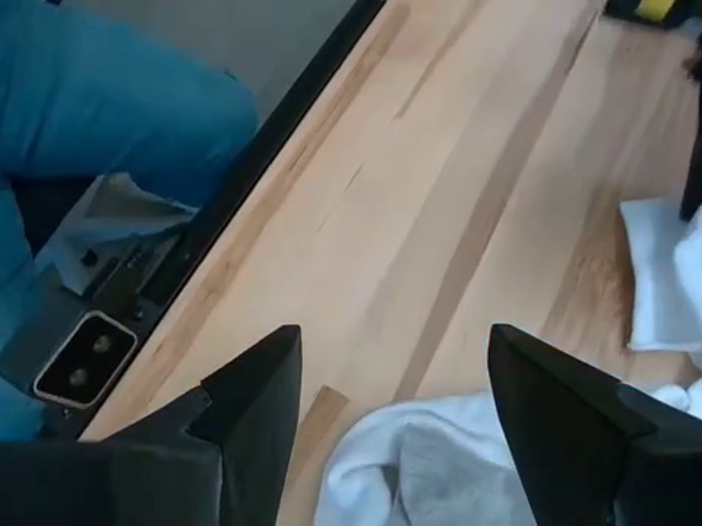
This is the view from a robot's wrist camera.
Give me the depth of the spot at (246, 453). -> The spot at (246, 453) sits about 2.7 inches away.
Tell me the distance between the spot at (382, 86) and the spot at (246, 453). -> approx 11.5 inches
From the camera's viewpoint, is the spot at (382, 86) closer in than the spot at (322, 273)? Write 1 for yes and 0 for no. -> 0
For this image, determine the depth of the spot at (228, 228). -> 11.1 inches or so.
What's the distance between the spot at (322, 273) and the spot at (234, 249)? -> About 2.2 inches apart.
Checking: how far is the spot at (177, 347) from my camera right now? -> Looks like 10.0 inches.
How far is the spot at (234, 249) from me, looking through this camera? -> Its depth is about 10.9 inches.
